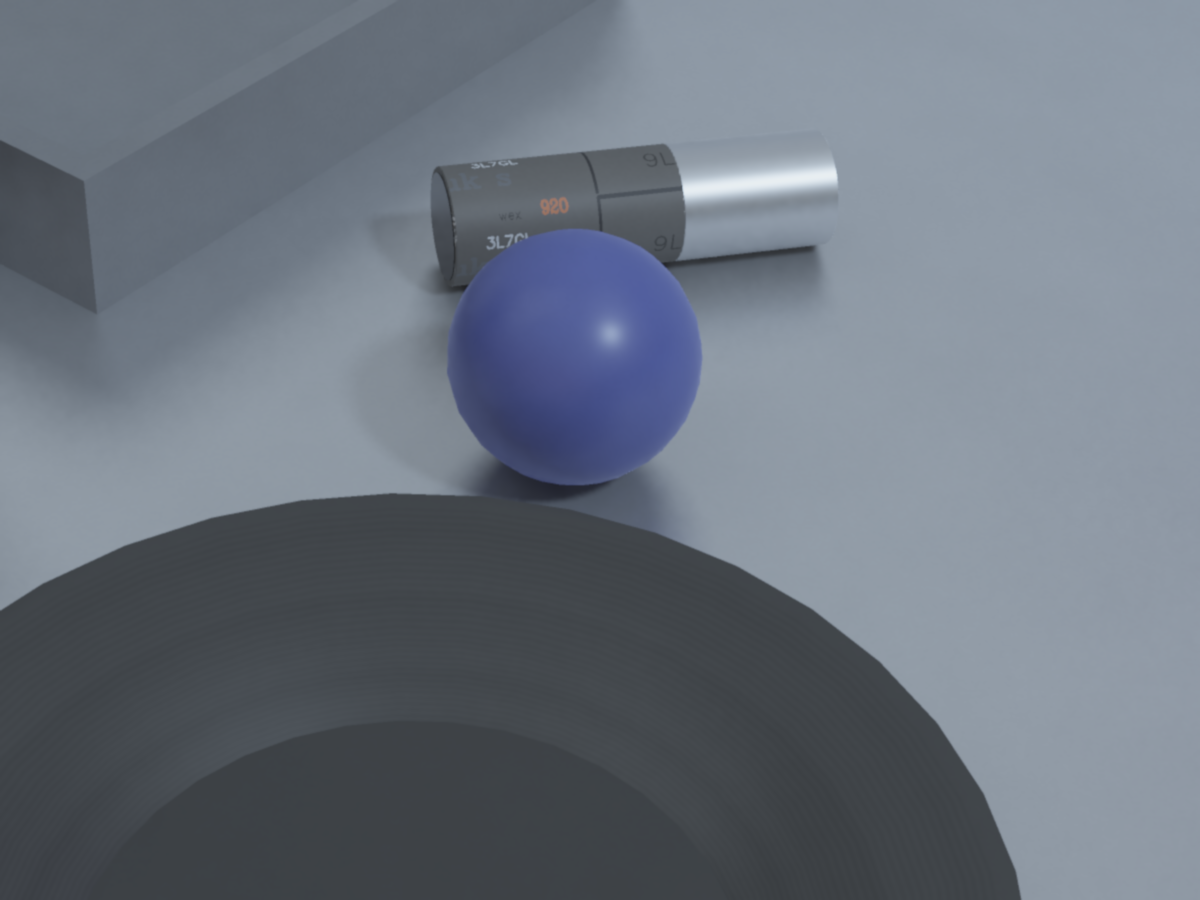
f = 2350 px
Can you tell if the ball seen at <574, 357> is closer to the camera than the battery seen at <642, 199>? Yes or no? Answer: Yes.
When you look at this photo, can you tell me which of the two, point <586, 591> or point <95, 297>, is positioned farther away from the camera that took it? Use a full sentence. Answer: Seen from the camera, of point <586, 591> and point <95, 297> the further one is point <95, 297>.
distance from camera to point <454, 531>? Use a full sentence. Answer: Measured from the camera, point <454, 531> is 33.9 centimeters away.
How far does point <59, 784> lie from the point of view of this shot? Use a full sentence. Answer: The z-distance from the camera to point <59, 784> is 30.6 centimeters.
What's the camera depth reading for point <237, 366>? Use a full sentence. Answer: The image puts point <237, 366> at a depth of 39.3 centimeters.
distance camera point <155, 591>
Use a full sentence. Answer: Seen from the camera, point <155, 591> lies at a depth of 32.7 centimeters.
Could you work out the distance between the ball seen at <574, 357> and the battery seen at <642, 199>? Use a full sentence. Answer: Between the ball seen at <574, 357> and the battery seen at <642, 199>, the distance is 6.8 centimeters.
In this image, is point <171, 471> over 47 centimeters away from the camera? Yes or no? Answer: No.
